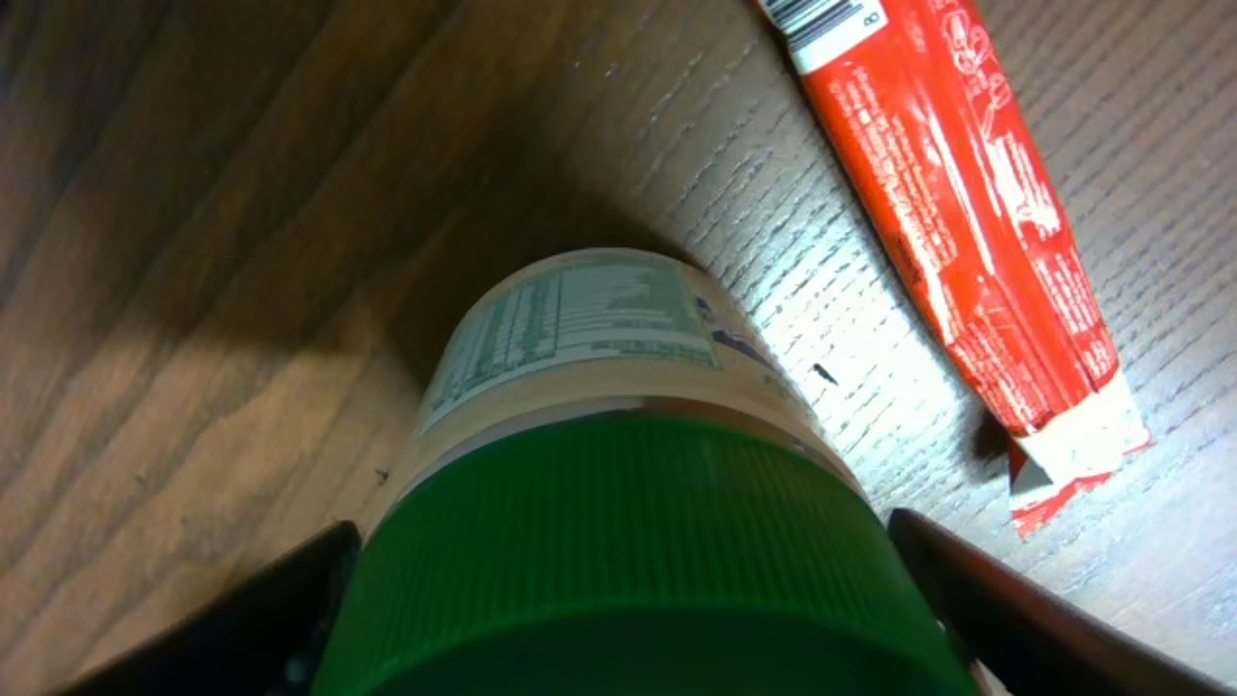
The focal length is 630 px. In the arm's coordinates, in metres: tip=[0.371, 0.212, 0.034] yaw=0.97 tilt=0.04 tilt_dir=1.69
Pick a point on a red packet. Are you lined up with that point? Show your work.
Red packet: at (895, 57)
Going straight down, the gripper lands at: (607, 427)
Offset right in the picture: about 0.045 m
Offset up in the picture: about 0.072 m
Picture right, in the arm's axes = (cos(yaw), sin(yaw)) = (cos(0.97), sin(0.97)) = (0.565, 0.825)
Picture up, in the arm's axes = (-sin(yaw), cos(yaw)) = (-0.825, 0.565)
Move = offset right * picture right + offset up * picture up = 0.045 * (0.565, 0.825) + 0.072 * (-0.825, 0.565) = (-0.034, 0.078) m
New position = tip + move = (0.371, 0.212) + (-0.034, 0.078) = (0.337, 0.290) m
Distance to move = sqrt((-0.034)^2 + 0.078^2) = 0.085 m
Lined up (within 0.02 m)? 0.085 >= 0.02, so no
